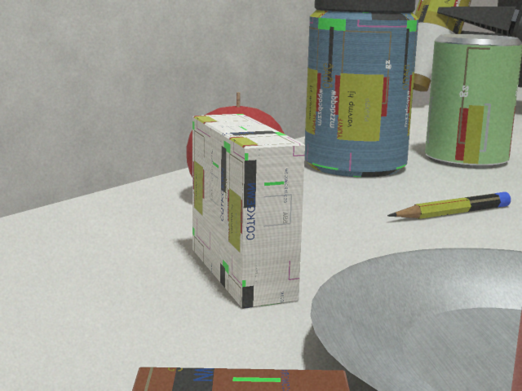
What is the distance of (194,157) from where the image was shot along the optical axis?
0.414 m

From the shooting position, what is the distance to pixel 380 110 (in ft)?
1.942

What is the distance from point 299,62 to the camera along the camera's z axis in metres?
1.093

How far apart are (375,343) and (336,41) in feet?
1.087

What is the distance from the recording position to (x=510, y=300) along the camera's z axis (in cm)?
35.9

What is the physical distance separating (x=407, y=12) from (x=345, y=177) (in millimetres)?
138

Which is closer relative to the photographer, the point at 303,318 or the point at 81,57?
the point at 303,318

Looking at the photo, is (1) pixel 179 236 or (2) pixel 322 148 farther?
(2) pixel 322 148

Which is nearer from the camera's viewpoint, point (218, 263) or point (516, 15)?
point (218, 263)

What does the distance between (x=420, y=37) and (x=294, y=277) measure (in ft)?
2.143

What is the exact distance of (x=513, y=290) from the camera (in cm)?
36.4

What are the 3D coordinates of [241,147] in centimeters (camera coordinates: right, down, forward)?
(-0.9, -2.2, 34.0)

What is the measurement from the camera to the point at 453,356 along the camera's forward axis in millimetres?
308

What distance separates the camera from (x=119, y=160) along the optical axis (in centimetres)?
83.2

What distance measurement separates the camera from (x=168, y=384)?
242 mm

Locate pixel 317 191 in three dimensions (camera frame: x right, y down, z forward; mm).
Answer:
(43, -3, 564)

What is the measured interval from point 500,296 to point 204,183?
16.0 centimetres

